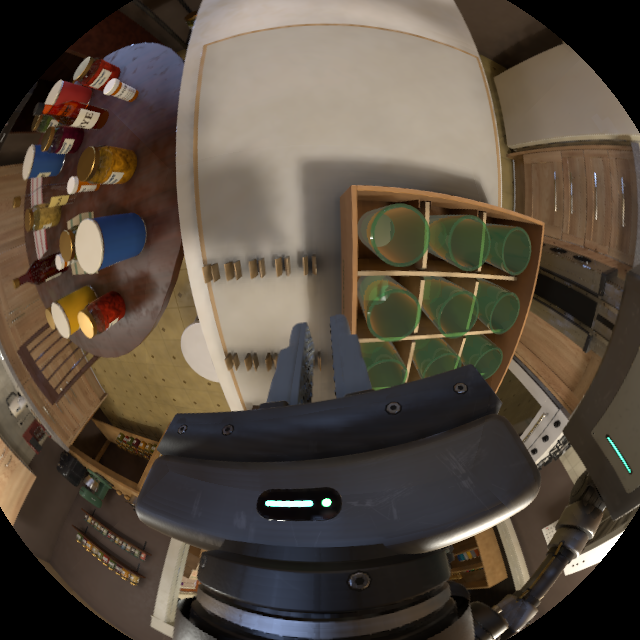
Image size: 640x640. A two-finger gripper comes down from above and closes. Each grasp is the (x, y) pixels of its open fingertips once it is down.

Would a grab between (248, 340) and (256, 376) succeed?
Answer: Yes

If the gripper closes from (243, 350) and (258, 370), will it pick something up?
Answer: Yes

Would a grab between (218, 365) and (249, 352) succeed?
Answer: No

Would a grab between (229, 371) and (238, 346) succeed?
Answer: Yes

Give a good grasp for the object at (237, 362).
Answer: [[231, 374], [235, 342]]

